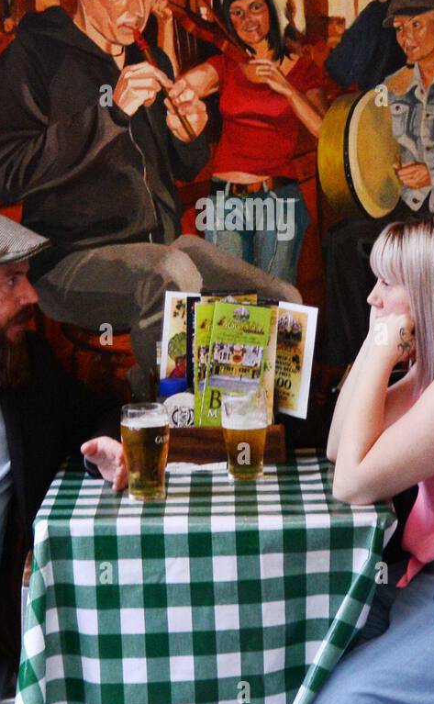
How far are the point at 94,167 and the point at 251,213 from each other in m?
0.44

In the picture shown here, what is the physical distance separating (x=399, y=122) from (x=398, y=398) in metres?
0.80

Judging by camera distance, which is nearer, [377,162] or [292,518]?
[292,518]

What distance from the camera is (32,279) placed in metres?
2.70

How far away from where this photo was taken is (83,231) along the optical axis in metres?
2.69

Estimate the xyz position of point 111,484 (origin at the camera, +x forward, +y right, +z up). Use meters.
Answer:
(2.29, -0.24, -0.29)

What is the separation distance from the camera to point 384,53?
2.60 meters

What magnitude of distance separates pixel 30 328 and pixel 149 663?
1.04 m

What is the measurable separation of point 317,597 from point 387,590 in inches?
10.7

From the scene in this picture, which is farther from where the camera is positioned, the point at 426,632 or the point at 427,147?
the point at 427,147

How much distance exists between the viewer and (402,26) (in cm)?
258

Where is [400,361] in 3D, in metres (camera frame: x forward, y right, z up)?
(2.40, 0.44, -0.02)

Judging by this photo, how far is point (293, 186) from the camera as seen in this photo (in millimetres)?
2668

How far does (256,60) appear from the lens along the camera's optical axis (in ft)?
8.59

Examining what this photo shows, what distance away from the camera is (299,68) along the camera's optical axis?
8.59 feet

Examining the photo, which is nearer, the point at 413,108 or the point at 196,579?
the point at 196,579

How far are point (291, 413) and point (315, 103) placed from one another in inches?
32.6

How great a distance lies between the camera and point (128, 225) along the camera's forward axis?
8.83 ft

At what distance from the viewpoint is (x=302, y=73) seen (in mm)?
2620

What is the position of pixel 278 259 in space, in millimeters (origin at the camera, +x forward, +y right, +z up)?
(2688, 166, 251)

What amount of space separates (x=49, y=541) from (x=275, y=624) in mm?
471
